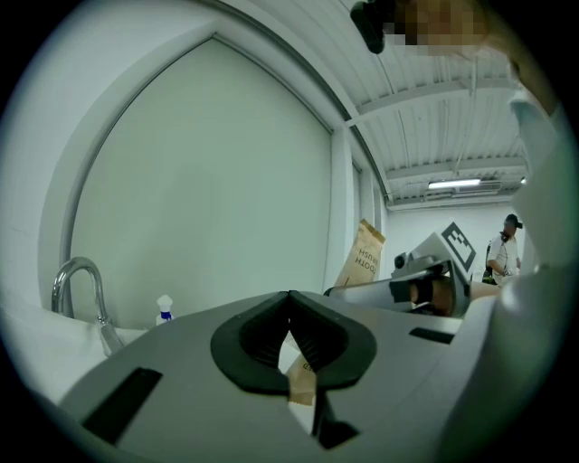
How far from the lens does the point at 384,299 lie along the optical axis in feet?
0.325

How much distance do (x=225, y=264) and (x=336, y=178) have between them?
1.145 meters

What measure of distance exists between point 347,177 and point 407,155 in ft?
5.172

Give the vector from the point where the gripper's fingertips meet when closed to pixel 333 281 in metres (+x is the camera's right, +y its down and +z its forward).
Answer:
(0.355, 0.368, 0.918)

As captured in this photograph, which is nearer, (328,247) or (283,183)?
(283,183)

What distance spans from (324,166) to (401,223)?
2.826m

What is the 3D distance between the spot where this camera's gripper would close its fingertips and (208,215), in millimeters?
511

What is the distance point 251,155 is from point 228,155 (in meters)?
0.130

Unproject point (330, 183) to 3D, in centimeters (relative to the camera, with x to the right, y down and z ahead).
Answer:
(39.6, -43.5, 120.8)

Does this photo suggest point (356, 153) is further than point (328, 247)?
Yes

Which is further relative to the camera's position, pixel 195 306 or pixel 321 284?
pixel 321 284

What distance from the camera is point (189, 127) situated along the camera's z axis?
417 millimetres

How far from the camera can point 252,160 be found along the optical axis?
639 mm

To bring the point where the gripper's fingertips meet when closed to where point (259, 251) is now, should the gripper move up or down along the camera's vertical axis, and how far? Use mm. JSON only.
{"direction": "down", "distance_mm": 56}

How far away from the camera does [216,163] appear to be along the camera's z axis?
0.512 metres

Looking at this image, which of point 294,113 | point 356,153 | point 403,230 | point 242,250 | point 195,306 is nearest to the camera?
point 195,306

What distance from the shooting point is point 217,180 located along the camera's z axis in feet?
1.697

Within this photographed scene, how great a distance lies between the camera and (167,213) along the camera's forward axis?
1.265 feet

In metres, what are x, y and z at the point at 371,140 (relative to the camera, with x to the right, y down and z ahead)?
(1.052, -1.128, 1.390)

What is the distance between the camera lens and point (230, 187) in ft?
1.831

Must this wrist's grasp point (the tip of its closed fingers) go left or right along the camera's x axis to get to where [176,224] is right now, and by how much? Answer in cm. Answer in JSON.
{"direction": "left", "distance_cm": 40.4}

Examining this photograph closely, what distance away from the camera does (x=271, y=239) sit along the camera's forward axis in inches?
27.91

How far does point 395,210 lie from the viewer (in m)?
2.737

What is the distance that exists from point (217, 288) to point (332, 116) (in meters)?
1.704

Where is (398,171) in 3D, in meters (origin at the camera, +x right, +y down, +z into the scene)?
(1.980, -1.046, 1.949)

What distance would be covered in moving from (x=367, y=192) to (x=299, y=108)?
1410 millimetres

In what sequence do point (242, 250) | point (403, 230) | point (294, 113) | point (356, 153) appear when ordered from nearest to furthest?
point (242, 250) → point (294, 113) → point (356, 153) → point (403, 230)
